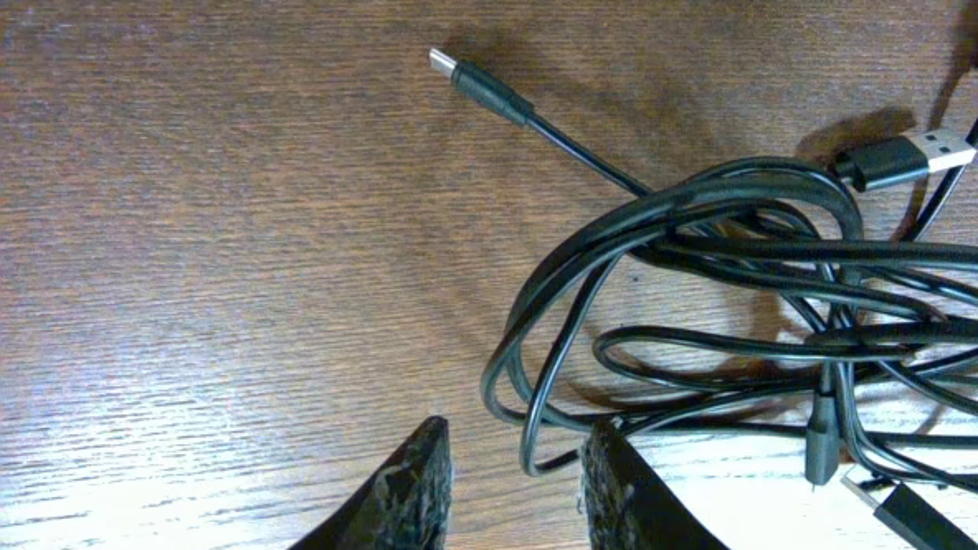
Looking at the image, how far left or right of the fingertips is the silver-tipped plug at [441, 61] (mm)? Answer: left: 21 mm
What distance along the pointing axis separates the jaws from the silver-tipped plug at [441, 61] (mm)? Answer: 72 mm
